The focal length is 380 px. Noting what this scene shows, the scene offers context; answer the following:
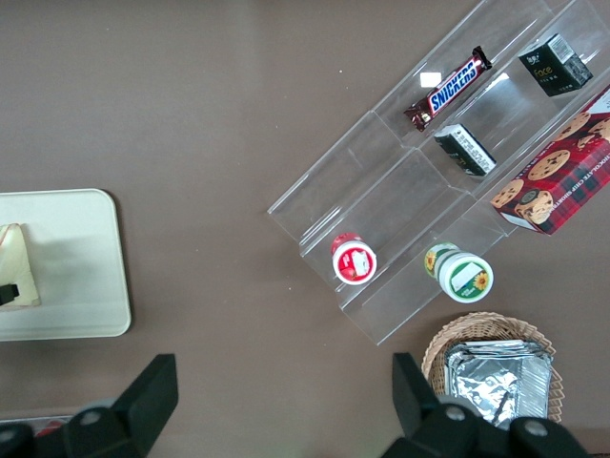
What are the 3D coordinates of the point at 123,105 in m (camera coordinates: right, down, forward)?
(-0.294, -0.189, 0.596)

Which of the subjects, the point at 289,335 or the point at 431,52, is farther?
the point at 289,335

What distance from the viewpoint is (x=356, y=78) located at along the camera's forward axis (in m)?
0.58

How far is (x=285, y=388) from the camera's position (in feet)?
2.20

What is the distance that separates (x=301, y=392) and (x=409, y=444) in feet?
2.09

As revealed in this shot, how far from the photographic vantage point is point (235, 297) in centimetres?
64.7

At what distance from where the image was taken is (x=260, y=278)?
0.64m

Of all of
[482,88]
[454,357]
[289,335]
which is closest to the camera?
[482,88]

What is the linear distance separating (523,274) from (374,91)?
1.268 feet

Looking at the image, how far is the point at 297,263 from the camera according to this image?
2.080 feet

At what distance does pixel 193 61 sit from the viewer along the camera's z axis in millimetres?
583

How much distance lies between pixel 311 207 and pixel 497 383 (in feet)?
1.33

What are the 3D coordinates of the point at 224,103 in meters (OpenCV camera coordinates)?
(-0.135, -0.192, 0.591)

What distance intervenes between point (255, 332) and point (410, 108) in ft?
1.44

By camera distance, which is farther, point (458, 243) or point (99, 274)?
point (99, 274)

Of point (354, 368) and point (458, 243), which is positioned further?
point (354, 368)

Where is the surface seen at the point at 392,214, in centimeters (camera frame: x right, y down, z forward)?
(13.2, -1.9, 61.5)

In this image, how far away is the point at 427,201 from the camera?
0.61m

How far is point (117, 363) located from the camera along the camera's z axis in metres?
0.68

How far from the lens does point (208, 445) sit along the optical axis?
0.69 m

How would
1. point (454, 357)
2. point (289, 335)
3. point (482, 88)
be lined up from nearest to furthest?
point (482, 88)
point (454, 357)
point (289, 335)

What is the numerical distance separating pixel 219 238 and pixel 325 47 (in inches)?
13.53

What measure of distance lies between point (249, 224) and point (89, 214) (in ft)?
0.86
